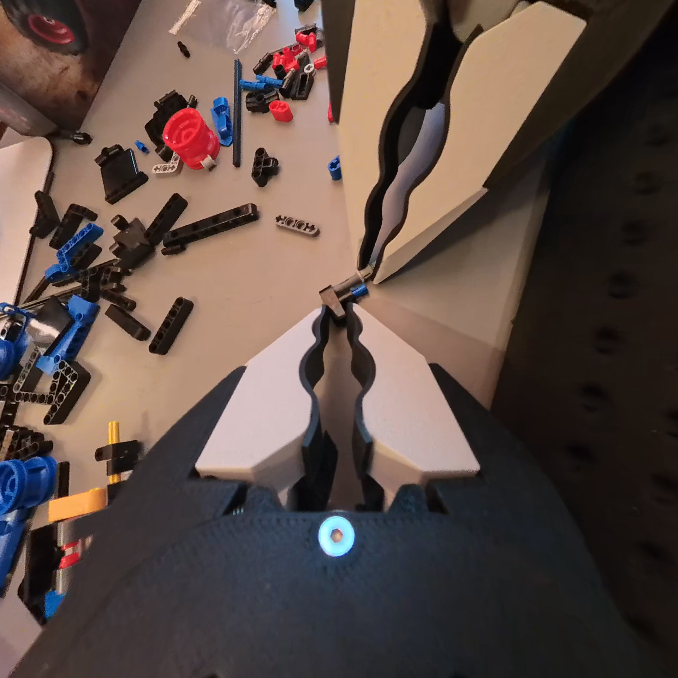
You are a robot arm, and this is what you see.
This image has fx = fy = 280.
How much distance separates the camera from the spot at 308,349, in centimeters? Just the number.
10.1
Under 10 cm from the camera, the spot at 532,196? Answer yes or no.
No
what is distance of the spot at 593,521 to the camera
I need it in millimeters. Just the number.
94
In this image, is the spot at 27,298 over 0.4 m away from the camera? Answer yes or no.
No
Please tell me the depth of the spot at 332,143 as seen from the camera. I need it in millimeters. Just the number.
181
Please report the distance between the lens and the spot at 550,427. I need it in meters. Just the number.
0.104
